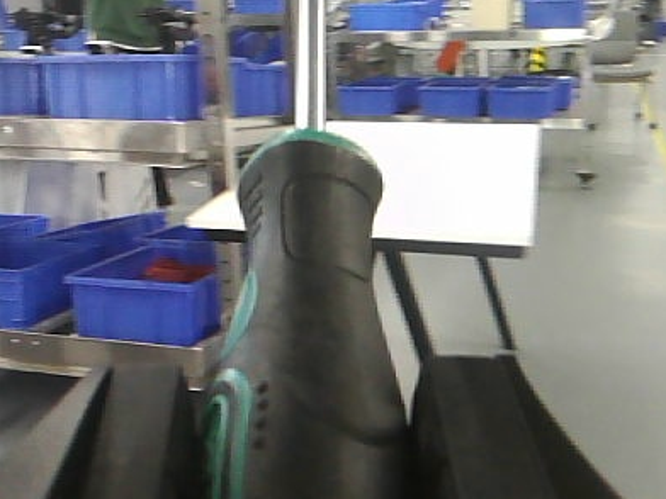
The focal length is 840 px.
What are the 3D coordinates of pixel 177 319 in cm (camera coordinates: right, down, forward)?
(-35.5, 16.1, 191.2)

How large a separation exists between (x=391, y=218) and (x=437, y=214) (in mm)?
96

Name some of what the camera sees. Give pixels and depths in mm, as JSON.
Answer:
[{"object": "steel rack", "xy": [121, 131], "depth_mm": 1772}]

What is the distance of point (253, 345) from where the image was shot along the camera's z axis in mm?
105

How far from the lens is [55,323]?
2084 millimetres

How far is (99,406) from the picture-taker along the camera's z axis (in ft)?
0.32

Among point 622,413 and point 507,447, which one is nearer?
point 507,447

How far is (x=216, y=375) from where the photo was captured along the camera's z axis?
107 mm

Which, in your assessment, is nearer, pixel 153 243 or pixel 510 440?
pixel 510 440

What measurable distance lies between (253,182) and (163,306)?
180.7 cm

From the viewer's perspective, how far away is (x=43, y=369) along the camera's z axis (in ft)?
6.57

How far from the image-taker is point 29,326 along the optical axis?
205.0 cm

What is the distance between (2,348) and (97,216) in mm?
1122

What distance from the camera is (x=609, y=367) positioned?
8.260 feet

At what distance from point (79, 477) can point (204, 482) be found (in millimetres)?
15

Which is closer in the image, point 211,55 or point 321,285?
point 321,285

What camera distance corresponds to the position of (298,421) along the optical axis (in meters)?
0.10

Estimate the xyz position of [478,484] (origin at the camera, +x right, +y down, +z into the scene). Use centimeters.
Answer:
(1.4, 2.3, 8.5)
